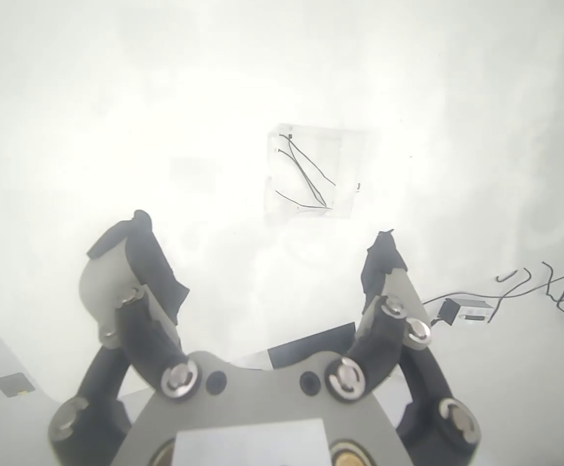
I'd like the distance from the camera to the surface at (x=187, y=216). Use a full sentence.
The distance between the lens and the surface at (x=187, y=216) is 25.4 cm.
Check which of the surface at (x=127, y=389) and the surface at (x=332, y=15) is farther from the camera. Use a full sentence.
Between the surface at (x=127, y=389) and the surface at (x=332, y=15), the greater distance from the camera belongs to the surface at (x=127, y=389).
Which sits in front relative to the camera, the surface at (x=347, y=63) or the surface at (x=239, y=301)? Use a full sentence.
Out of the surface at (x=347, y=63) and the surface at (x=239, y=301), closest to the camera is the surface at (x=347, y=63).
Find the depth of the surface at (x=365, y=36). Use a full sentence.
The z-distance from the camera to the surface at (x=365, y=36) is 24.0 cm.
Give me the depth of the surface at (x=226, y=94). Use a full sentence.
Measured from the camera, the surface at (x=226, y=94) is 22.6 cm away.
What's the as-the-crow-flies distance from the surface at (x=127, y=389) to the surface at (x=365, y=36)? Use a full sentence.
The actual distance between the surface at (x=127, y=389) and the surface at (x=365, y=36) is close to 55.0 cm.
